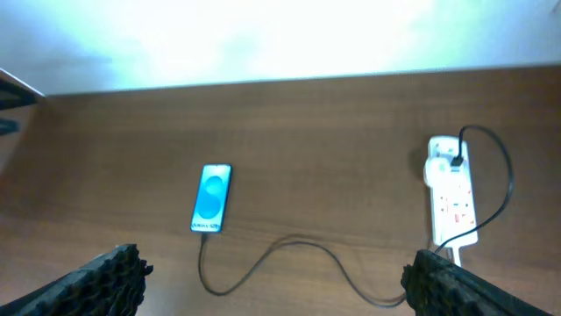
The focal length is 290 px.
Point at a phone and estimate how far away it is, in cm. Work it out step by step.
Position in the image: (209, 211)
Opposite edges: (205, 232), (217, 164)
Apparent span = √((217 - 205)² + (232 - 164)²) = 69 px
Real span ≈ 15.9 cm
Distance from the camera = focal length · real span / apparent span = 290 · 15.9 / 69 = 66.8 cm
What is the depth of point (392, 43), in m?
0.608
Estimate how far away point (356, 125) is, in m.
0.650
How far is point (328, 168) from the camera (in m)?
0.619
